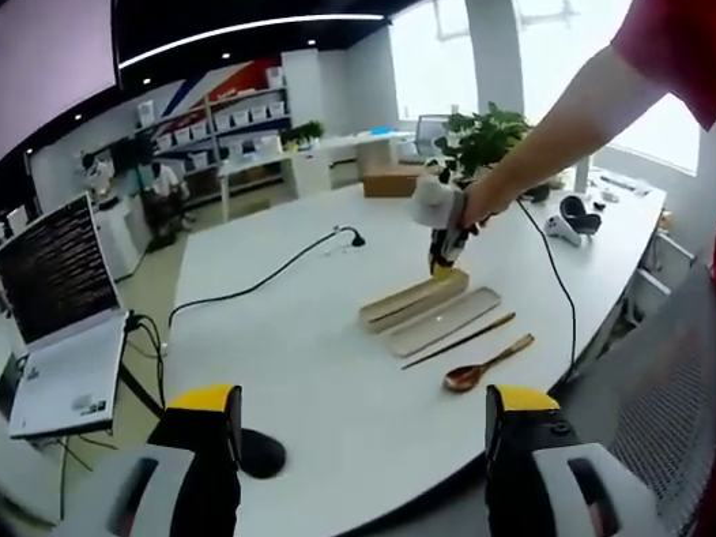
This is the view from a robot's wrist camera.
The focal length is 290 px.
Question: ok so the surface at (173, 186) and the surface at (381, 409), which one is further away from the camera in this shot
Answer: the surface at (173, 186)

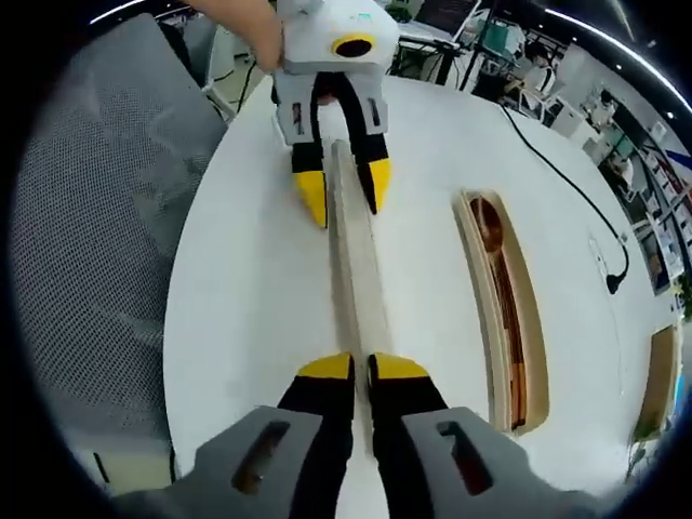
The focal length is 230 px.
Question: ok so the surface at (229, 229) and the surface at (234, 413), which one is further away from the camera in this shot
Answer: the surface at (229, 229)

